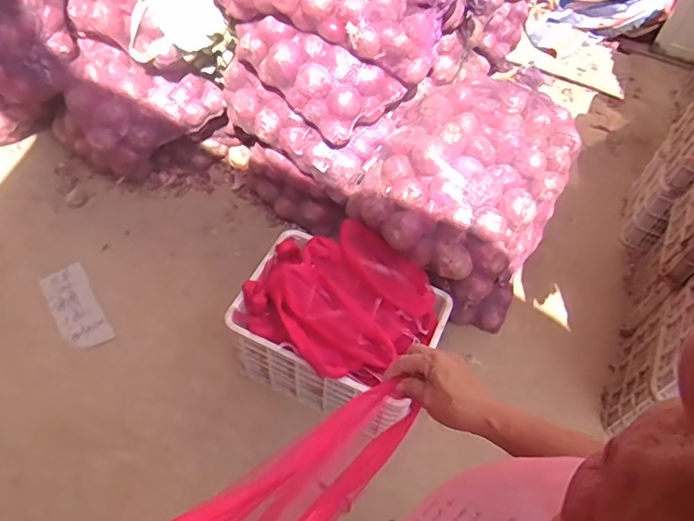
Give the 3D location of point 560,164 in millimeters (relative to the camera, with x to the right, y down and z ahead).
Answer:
(537, -241, 1390)

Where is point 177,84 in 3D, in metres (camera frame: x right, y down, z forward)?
(-0.519, -0.541, 1.694)

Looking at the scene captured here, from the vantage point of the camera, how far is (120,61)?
172.4 centimetres

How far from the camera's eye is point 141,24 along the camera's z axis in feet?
5.111

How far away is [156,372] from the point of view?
1573 millimetres

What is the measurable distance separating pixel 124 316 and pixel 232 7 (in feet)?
3.107

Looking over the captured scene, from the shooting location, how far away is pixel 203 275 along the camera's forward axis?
1.722m

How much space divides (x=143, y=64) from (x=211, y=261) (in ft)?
2.029

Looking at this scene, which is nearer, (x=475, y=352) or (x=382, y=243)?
(x=382, y=243)

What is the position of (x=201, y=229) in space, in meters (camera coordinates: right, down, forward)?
(-0.511, -0.107, 1.938)

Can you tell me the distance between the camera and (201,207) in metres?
1.938

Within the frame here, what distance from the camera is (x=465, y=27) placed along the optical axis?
5.283ft

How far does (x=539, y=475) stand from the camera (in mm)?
356

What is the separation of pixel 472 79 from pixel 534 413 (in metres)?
0.961

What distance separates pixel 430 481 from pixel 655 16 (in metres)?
2.003

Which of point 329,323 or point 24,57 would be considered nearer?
point 329,323

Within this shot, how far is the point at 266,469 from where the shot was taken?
21.48 inches

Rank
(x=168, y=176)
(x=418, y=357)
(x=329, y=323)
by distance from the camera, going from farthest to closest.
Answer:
(x=168, y=176)
(x=329, y=323)
(x=418, y=357)

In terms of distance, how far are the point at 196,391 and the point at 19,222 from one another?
34.18 inches

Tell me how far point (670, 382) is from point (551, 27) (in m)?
1.652

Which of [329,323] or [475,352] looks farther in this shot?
[475,352]

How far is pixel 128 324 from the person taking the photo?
65.51 inches

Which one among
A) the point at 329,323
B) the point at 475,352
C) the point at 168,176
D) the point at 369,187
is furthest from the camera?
the point at 168,176
